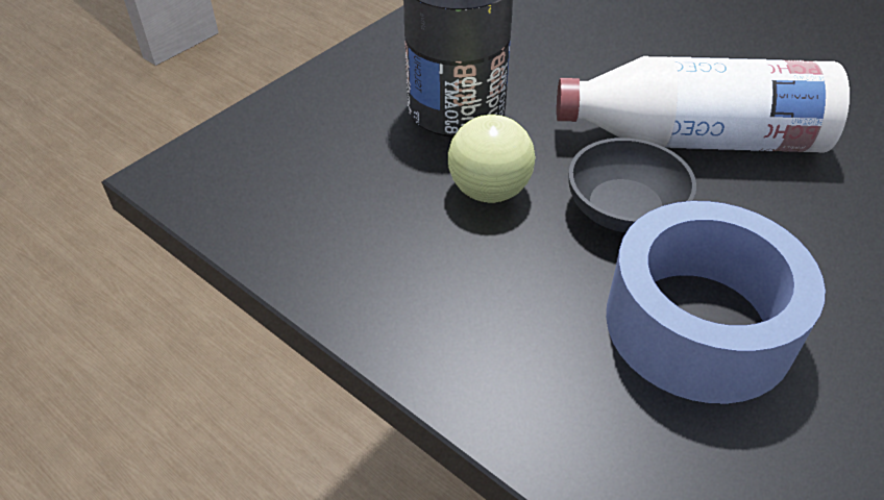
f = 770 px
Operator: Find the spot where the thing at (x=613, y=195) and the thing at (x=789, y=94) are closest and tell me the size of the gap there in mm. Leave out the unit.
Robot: 8
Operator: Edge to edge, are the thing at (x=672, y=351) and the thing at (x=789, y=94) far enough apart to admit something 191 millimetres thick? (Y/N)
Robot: N
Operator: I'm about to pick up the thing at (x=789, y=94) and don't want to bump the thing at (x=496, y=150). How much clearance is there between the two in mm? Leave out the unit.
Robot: 39
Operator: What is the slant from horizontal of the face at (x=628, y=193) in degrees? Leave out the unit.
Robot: 0
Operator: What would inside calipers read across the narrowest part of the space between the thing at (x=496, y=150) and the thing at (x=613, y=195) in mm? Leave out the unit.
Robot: 23
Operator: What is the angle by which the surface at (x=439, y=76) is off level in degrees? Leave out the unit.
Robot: 90
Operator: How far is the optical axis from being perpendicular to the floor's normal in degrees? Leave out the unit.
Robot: 47
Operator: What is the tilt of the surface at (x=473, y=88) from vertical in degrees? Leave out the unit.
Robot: 0
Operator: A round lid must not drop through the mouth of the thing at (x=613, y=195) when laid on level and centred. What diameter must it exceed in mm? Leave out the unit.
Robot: 75
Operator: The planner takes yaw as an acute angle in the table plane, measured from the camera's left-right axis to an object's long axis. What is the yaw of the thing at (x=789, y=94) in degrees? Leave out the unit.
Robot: 3
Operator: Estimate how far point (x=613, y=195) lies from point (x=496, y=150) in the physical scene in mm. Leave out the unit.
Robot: 93
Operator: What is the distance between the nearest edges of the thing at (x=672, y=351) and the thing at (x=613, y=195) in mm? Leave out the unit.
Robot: 7
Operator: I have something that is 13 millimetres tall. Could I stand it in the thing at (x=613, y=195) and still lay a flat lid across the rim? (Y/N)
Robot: Y
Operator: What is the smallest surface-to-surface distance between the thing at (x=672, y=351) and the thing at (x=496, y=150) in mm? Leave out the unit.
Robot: 82
